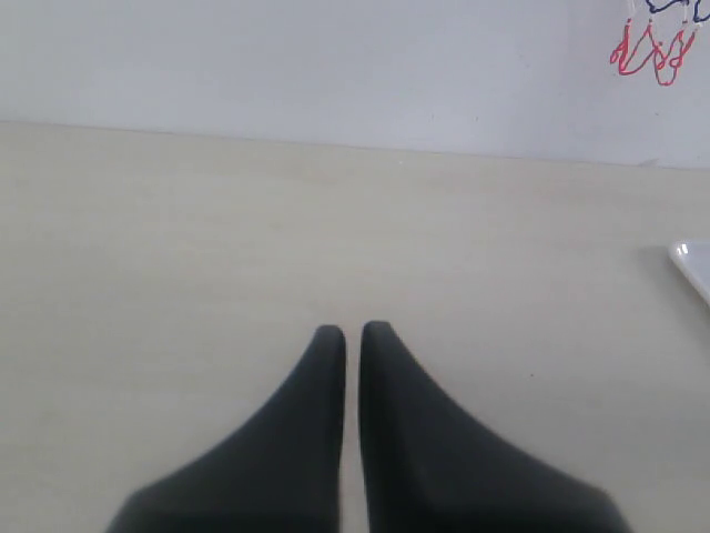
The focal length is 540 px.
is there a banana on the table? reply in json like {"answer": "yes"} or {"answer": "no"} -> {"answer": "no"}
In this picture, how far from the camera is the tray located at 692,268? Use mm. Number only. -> 483
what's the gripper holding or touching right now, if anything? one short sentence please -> the gripper isn't holding or touching anything.
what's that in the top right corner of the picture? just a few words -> red and blue squiggly markings
